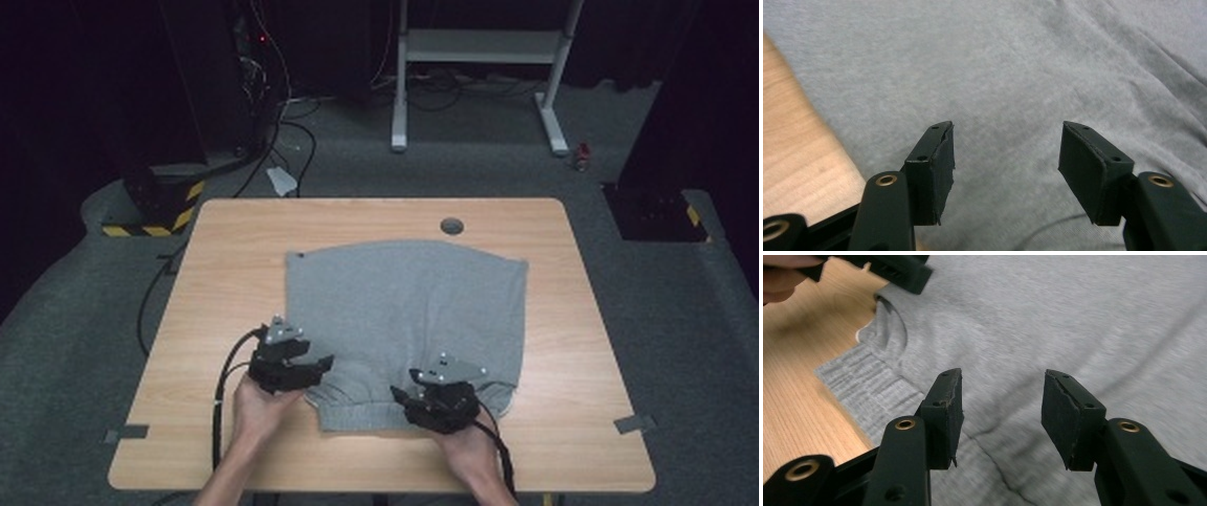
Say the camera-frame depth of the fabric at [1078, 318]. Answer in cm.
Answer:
~19.5 centimeters
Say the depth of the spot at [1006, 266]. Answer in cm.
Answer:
~25.8 centimeters
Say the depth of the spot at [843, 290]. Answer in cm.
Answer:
~25.2 centimeters
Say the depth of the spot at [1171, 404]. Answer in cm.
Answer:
~14.4 centimeters
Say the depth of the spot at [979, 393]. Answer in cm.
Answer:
~16.0 centimeters
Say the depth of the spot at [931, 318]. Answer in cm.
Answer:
~20.8 centimeters
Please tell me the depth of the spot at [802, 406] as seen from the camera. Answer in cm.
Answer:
~16.4 centimeters
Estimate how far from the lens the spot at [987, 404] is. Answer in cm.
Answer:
~15.4 centimeters
